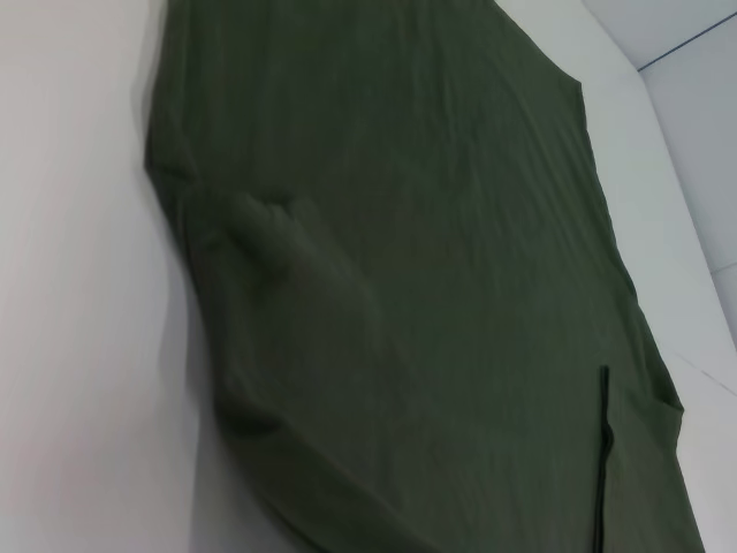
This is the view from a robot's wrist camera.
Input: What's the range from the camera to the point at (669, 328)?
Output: Roughly 745 millimetres from the viewpoint.
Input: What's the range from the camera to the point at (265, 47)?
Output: Roughly 377 millimetres from the viewpoint.
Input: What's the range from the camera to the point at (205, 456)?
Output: Roughly 249 millimetres from the viewpoint.
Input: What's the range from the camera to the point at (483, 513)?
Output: Roughly 358 millimetres from the viewpoint.
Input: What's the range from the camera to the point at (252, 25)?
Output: Roughly 376 millimetres from the viewpoint.
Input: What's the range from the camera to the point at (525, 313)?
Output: Roughly 492 millimetres from the viewpoint.
